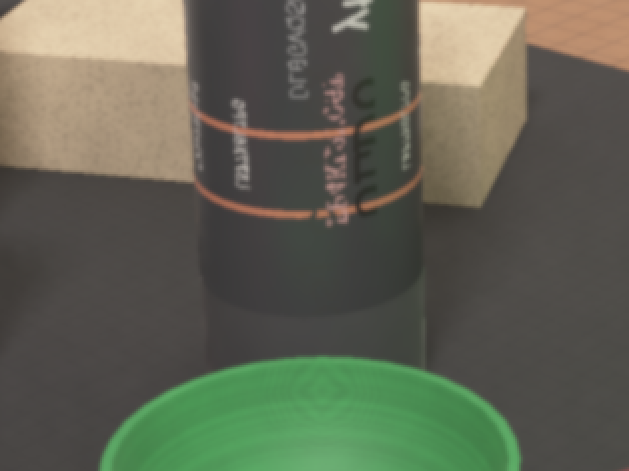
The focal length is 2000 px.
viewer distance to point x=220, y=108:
0.626 m.
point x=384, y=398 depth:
0.613 m.
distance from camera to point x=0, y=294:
0.759 m.
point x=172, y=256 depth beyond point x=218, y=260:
0.130 m.
